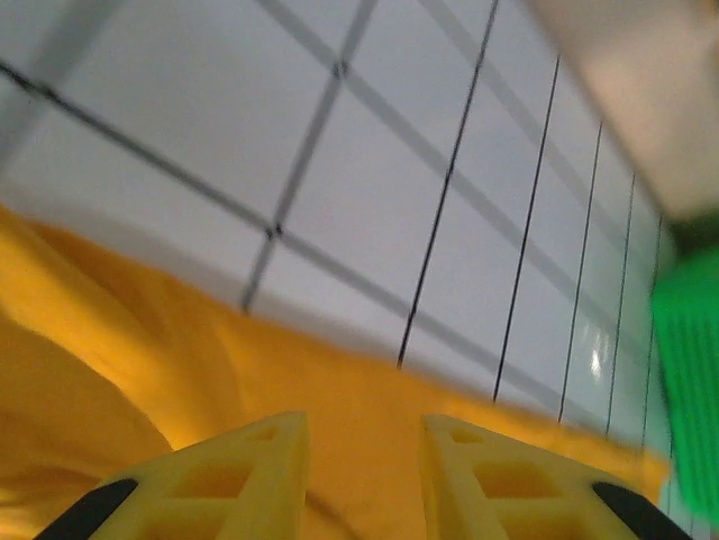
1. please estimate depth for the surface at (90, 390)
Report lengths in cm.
13.6
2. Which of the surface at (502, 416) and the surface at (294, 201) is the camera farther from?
surface at (502, 416)
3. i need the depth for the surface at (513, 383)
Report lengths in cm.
32.6
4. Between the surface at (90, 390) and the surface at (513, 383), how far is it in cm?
27.7
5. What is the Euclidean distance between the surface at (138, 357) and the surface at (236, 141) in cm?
10.2
